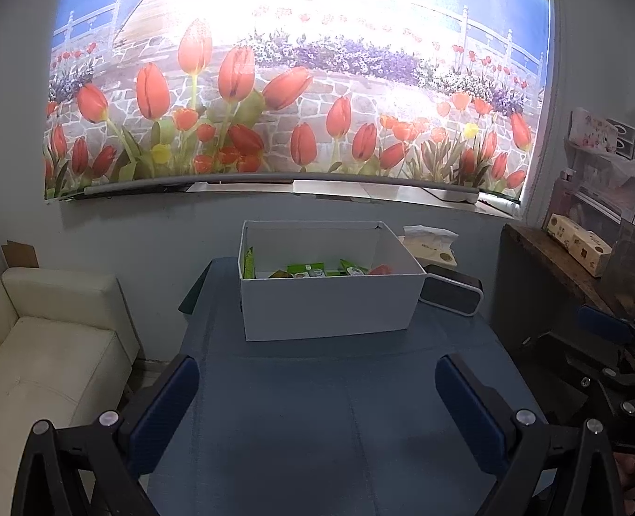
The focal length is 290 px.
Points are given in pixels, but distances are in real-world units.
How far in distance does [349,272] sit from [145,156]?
53.5 cm

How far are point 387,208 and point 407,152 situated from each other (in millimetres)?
158

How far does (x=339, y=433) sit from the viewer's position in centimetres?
31.0

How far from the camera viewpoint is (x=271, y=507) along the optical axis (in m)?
0.216

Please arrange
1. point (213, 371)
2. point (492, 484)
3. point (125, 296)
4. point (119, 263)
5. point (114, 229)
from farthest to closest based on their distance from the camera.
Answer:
1. point (125, 296)
2. point (119, 263)
3. point (114, 229)
4. point (213, 371)
5. point (492, 484)

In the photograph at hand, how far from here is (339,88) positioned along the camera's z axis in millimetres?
559

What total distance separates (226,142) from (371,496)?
68.4 centimetres

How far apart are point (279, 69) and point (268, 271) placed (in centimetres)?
44.2

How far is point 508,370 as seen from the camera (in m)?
0.402

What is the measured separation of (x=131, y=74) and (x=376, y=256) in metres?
0.706

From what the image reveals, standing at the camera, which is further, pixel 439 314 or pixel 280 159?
pixel 280 159

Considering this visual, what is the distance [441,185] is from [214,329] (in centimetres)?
67.4

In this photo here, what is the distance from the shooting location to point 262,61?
1.646ft

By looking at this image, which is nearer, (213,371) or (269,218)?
(213,371)

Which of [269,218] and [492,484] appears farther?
[269,218]

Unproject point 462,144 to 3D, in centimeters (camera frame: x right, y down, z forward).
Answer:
(39.6, -31.8, 67.4)

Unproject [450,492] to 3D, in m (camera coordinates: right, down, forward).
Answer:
(0.161, 0.279, 0.230)

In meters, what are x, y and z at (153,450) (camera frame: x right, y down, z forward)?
(-0.051, 0.058, 0.063)

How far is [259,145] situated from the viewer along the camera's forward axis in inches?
23.71

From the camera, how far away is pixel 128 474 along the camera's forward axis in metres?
0.041

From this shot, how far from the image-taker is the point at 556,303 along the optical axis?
99.8 cm

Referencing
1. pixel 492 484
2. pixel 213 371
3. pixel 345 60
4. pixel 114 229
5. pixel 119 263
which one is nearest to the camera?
pixel 492 484

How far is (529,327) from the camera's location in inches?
41.52
